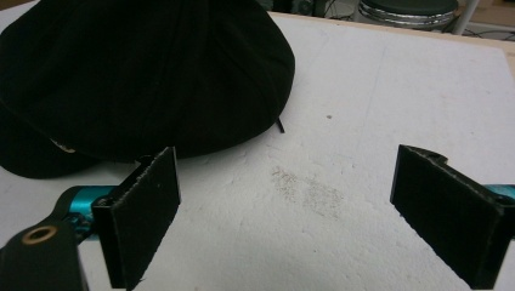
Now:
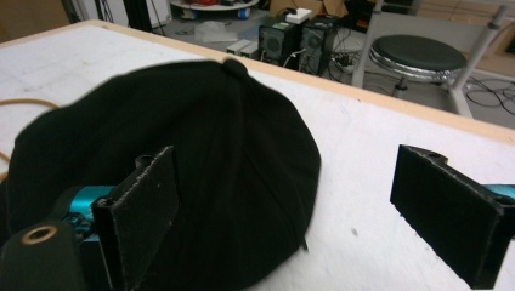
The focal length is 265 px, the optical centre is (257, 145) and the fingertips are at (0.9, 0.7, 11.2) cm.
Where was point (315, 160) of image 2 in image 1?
[286, 53]
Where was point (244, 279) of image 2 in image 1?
[223, 139]
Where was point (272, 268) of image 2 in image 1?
[252, 136]
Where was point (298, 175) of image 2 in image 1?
[269, 62]
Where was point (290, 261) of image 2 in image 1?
[267, 138]
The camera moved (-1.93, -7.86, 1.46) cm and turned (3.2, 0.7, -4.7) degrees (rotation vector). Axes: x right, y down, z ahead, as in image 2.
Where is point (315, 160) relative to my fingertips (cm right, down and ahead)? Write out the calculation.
Same point in image 1: (286, 53)
Lens distortion: small
Without the rotation = (286, 53) rotated by (-3.2, -0.7, 4.7) degrees = (289, 72)
Shift in y = 72 - 160 = -88 px
Pixels from centre = 72 - 145 = -73 px
Depth = (focal length * move down - pixels from centre * move ahead) / shift = (265 * (-7.86) - (-73) * 1.46) / (-88) = (-2082.9 - (-106.58)) / (-88) = -1976.32 / (-88) = 22.5 cm
Right of the camera = (x - centre x) * depth / focal length = (315 - 257) * 22.5 / 265 = 4.9 cm
Down from the camera = (y - centre y) * depth / focal length = (160 - 145) * 22.5 / 265 = 1.3 cm
Offset = (right, down, depth) - fingertips = (4.9, 1.3, 22.5) - (0.9, 0.7, 11.2) = (4.0, 0.6, 11.3) cm
Between the fingers? no
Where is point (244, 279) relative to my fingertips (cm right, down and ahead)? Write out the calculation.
Same point in image 1: (223, 139)
Lens distortion: small
Without the rotation = (223, 139) rotated by (-3.2, -0.7, 4.7) degrees = (220, 151)
Shift in y = 151 - 279 = -128 px
Pixels from centre = 151 - 145 = 6 px
Depth = (focal length * move down - pixels from centre * move ahead) / shift = (265 * (-7.86) - 6 * 1.46) / (-128) = (-2082.9 - 8.76) / (-128) = -2091.66 / (-128) = 16.3 cm
Right of the camera = (x - centre x) * depth / focal length = (244 - 257) * 16.3 / 265 = -0.8 cm
Down from the camera = (y - centre y) * depth / focal length = (279 - 145) * 16.3 / 265 = 8.2 cm
Offset = (right, down, depth) - fingertips = (-0.8, 8.2, 16.3) - (0.9, 0.7, 11.2) = (-1.7, 7.5, 5.1) cm
Between the fingers? no
